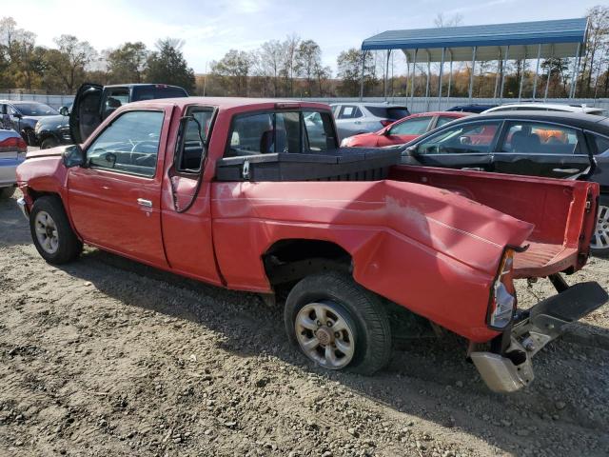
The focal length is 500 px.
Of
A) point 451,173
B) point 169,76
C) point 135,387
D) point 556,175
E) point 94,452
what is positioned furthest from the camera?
point 169,76

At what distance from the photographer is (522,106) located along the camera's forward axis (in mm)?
9133

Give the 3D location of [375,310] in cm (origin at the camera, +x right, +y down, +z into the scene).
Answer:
(44, 51, 308)

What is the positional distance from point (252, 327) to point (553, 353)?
7.57 ft

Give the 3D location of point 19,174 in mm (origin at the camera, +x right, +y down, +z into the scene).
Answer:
(-3196, -603, 5562)

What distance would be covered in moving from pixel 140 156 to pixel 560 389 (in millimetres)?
3650

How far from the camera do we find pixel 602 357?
3682mm

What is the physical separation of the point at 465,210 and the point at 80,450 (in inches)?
96.2

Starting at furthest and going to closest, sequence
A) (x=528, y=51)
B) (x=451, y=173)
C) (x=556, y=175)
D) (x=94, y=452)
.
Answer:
(x=528, y=51) → (x=556, y=175) → (x=451, y=173) → (x=94, y=452)

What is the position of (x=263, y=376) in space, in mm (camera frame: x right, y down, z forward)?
(-278, 995, 3334)

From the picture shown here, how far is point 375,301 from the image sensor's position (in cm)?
310

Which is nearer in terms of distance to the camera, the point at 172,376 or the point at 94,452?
the point at 94,452

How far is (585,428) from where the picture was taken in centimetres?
287

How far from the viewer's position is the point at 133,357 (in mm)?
3576

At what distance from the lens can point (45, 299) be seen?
15.0ft

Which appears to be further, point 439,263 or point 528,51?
point 528,51

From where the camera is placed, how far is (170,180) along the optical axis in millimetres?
3955

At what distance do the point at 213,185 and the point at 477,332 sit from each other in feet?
6.86

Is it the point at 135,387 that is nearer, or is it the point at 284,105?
the point at 135,387

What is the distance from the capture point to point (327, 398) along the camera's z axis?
3.08 metres

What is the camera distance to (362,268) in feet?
9.69

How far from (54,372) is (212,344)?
1.09m

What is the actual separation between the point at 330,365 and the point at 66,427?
1641 mm
